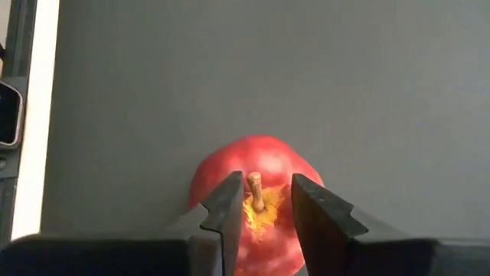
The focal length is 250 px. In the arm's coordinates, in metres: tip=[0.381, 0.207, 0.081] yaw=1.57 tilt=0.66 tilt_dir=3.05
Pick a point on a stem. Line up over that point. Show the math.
Stem: pixel (254, 179)
Spot straight below the gripper: (271, 181)
Gap right in the picture ~ -0.008 m
Gap up in the picture ~ 0.000 m
Picture right, in the arm's axes = (cos(yaw), sin(yaw)) = (cos(1.57), sin(1.57)) = (0.001, 1.000)
Picture up, in the arm's axes = (-sin(yaw), cos(yaw)) = (-1.000, 0.001)
Move = gap right * picture right + gap up * picture up = -0.008 * (0.001, 1.000) + 0.000 * (-1.000, 0.001) = (0.000, -0.008) m
Target = tip + move = (0.381, 0.207) + (0.000, -0.008) = (0.381, 0.199) m
Distance to move = sqrt(0.000**2 + (-0.008)**2) = 0.008 m
Lined up before the move (within 0.02 m)? 0.008 < 0.02, so yes
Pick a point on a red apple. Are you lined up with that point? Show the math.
Red apple: pixel (259, 156)
Spot straight below the gripper: (271, 181)
Gap right in the picture ~ -0.005 m
Gap up in the picture ~ 0.012 m
Picture right, in the arm's axes = (cos(yaw), sin(yaw)) = (cos(1.57), sin(1.57)) = (0.001, 1.000)
Picture up, in the arm's axes = (-sin(yaw), cos(yaw)) = (-1.000, 0.001)
Move = gap right * picture right + gap up * picture up = -0.005 * (0.001, 1.000) + 0.012 * (-1.000, 0.001) = (-0.012, -0.005) m
Target = tip + move = (0.381, 0.207) + (-0.012, -0.005) = (0.369, 0.202) m
Distance to move = sqrt((-0.012)**2 + (-0.005)**2) = 0.013 m
Lined up (within 0.02 m)? 0.013 < 0.02, so yes
